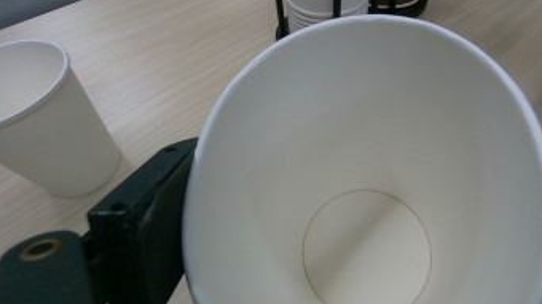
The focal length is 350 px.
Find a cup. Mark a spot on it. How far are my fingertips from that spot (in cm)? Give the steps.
Where the fingertips would meet: at (353, 152), depth ≈ 11.4 cm
Cup: at (50, 140), depth ≈ 20.6 cm
Forward = object depth - fingertip depth = 20.6 - 11.4 = 9.2 cm
Right of the fingertips ≈ -17.4 cm
Down from the fingertips ≈ 0.0 cm
Total distance = √(forward² + right² + down²) = √(9.2² + (-17.4)² + 0.0²) = 19.7 cm
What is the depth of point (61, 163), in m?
0.22
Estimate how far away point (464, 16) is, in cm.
38.4
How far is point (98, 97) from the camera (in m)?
0.32
